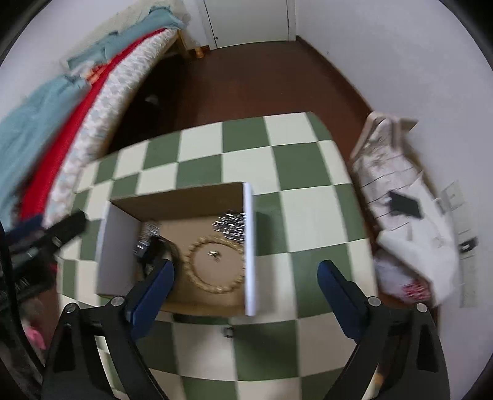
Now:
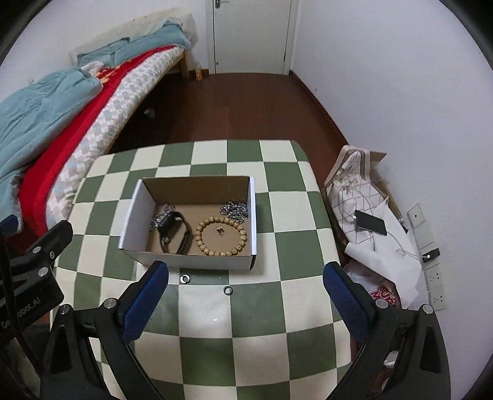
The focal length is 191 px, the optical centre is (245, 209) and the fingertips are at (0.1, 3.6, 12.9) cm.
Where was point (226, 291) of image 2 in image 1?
[228, 333]
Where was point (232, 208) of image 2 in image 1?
[229, 221]
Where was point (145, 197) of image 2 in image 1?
[120, 221]
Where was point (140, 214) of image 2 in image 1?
[118, 240]
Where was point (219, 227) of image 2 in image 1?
[214, 251]
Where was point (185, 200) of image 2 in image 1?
[171, 215]
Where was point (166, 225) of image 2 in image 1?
[147, 255]
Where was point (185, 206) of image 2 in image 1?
[173, 222]
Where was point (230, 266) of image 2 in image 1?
[227, 314]
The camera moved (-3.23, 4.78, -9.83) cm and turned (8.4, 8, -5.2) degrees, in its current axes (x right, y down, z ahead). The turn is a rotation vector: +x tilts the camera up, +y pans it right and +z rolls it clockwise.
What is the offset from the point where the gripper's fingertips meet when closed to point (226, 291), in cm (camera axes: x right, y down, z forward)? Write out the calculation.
Same point in image 1: (228, 333)
Lens distortion: too large to triangulate
Depth ≈ 25.9 cm
Right of the camera ≈ -2.8 cm
Down from the camera ≈ 12.1 cm
Offset = (right, down, depth) − fingertips = (-2.8, 12.1, 25.9) − (0.1, 3.6, 12.9) = (-2.9, 8.5, 13.0) cm
Is that point where the fingertips would close? no
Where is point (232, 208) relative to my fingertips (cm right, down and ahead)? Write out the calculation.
Same point in image 1: (229, 221)
Lens distortion: small
Without the rotation = (229, 221) rotated by (-8.4, -8, 5.2) degrees = (199, 247)
Shift in y = 247 − 208 = 39 px
Pixels from centre = 247 − 209 = 38 px
Depth = (focal length × move down − pixels from centre × move ahead) / shift = (191 × 4.78 − 38 × (-9.83)) / 39 = (912.98 − (-373.54)) / 39 = 1286.52 / 39 = 33.0 cm
Right of the camera = (x − centre x) × depth / focal length = (232 − 245) × 33.0 / 191 = -2.2 cm
Down from the camera = (y − centre y) × depth / focal length = (208 − 209) × 33.0 / 191 = -0.2 cm
Offset = (right, down, depth) − fingertips = (-2.2, -0.2, 33.0) − (0.1, 3.6, 12.9) = (-2.3, -3.8, 20.1) cm
Is that point where the fingertips would close? no
